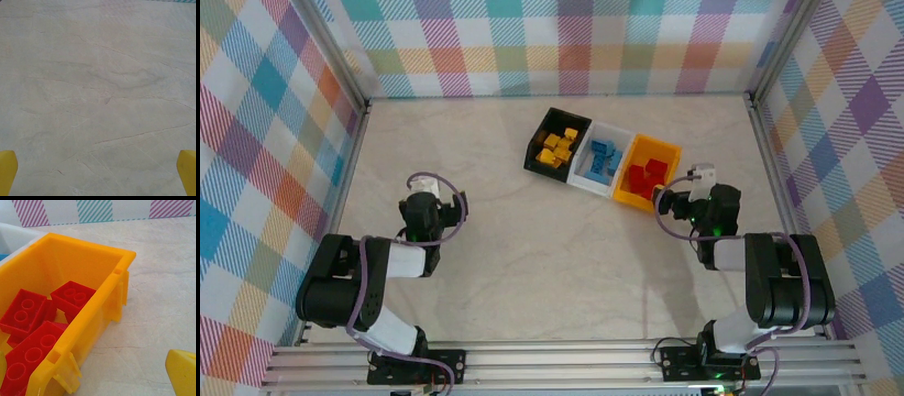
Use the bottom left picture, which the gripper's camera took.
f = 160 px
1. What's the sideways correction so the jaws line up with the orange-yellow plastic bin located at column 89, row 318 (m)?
The left/right displacement of the orange-yellow plastic bin located at column 89, row 318 relative to the tool tip is 0.003 m right.
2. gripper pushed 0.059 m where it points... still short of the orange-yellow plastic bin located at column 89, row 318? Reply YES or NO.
NO
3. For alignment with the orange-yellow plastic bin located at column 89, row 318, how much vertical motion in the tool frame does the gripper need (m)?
To line the gripper up with the orange-yellow plastic bin located at column 89, row 318 in its own frame, it must move 0.009 m up.
